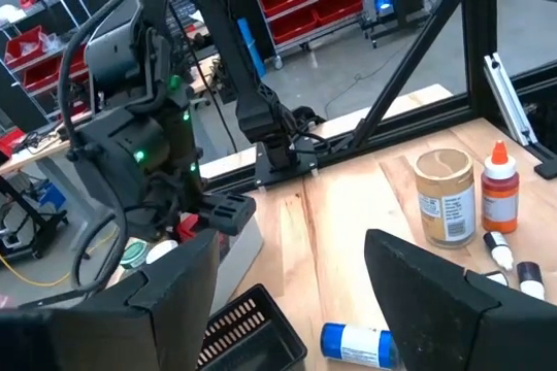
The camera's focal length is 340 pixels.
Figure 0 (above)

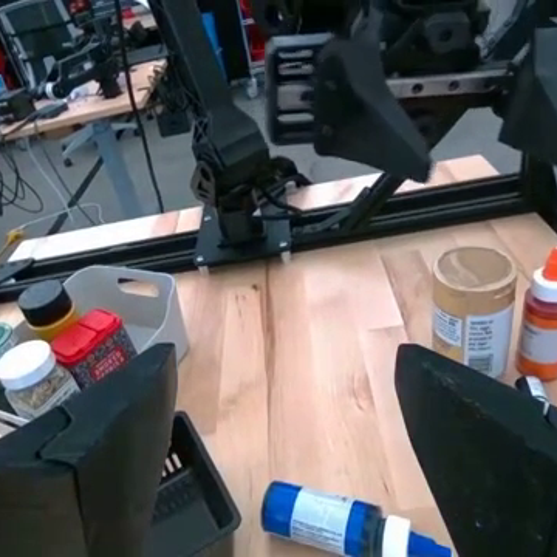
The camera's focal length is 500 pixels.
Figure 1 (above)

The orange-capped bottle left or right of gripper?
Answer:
Right
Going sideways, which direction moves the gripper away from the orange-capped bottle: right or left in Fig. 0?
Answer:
Left
